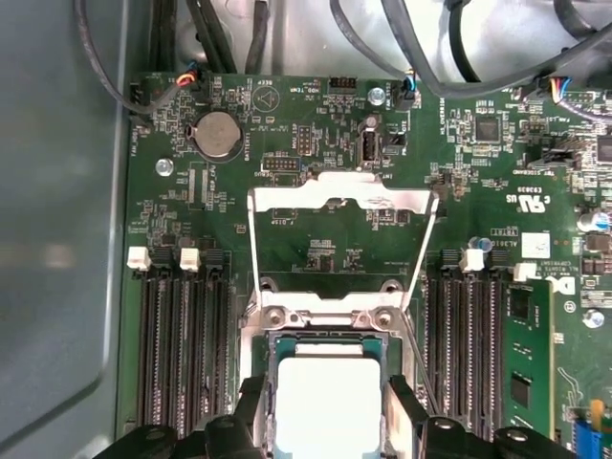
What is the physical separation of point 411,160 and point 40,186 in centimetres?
14.3

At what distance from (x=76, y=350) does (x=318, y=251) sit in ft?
0.330

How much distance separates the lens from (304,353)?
0.519ft

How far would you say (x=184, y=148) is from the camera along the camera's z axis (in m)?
0.169

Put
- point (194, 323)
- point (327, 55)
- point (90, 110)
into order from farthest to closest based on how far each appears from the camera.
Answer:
1. point (327, 55)
2. point (194, 323)
3. point (90, 110)

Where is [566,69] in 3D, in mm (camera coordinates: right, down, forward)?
(133, -83, 190)

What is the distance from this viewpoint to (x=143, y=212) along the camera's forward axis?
0.167 meters

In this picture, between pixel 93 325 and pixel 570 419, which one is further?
pixel 570 419

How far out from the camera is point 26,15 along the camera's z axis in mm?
105

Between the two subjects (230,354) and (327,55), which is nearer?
(230,354)

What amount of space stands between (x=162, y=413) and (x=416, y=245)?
5.21 inches

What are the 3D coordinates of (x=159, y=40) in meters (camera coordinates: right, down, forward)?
(-0.071, -0.095, 0.185)

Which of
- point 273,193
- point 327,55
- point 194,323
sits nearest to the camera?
point 273,193

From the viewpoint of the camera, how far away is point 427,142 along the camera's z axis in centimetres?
17.3

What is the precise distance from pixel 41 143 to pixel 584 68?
241 mm

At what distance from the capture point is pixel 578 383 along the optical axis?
0.169 meters

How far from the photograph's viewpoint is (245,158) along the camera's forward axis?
0.170 meters

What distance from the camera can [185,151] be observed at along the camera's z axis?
16.9 centimetres

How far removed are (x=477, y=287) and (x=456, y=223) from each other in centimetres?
3.0

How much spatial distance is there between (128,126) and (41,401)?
0.369 feet

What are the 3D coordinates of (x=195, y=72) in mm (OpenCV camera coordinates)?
(-44, -65, 152)

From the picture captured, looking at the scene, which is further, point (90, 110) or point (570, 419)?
point (570, 419)

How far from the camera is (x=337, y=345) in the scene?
0.523ft
